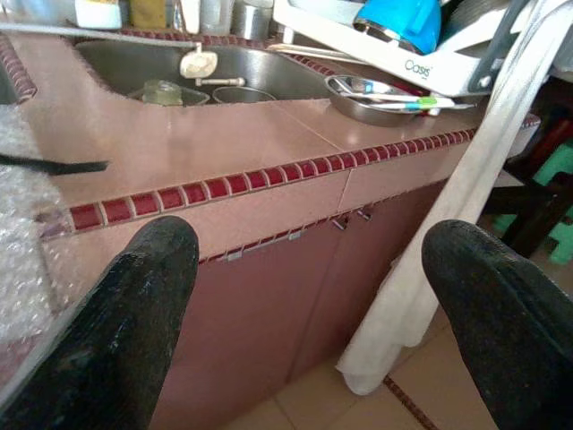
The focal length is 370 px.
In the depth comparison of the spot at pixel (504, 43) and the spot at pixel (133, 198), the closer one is the spot at pixel (133, 198).
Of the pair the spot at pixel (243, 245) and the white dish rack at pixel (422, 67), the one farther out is the white dish rack at pixel (422, 67).
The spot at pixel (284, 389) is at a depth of 34 inches.
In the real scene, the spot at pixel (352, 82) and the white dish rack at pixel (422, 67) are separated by 4 inches, point to point.
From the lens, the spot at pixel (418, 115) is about 20 inches away.
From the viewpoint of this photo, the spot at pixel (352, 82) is 20 inches away.
